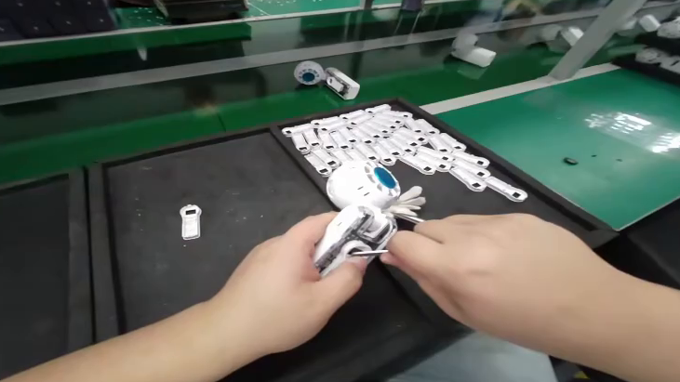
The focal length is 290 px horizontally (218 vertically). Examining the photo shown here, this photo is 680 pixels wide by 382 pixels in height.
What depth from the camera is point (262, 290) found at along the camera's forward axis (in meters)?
0.19

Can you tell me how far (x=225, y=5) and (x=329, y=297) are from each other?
118.1 centimetres

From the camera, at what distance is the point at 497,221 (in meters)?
0.18

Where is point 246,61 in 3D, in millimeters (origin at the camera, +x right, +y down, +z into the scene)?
(-379, -696, 1073)

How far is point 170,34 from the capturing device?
2.847ft

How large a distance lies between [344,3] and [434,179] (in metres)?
1.18

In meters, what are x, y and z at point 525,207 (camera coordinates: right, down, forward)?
(0.247, 0.027, 0.426)

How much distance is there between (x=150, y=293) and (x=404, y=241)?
0.27 m

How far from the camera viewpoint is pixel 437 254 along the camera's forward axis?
172mm

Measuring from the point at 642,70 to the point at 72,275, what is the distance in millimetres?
1302

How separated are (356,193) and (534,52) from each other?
114.8 centimetres

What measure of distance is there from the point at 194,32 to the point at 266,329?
1174 mm

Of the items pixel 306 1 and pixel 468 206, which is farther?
pixel 306 1

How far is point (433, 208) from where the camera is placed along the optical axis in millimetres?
415

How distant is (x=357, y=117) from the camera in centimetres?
51.9

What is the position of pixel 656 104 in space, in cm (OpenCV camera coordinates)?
(69.9, -26.0, 69.1)

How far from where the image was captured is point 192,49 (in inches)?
40.92

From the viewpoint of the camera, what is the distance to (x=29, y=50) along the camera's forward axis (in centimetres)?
75.6

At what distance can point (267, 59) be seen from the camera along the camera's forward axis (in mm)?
1085
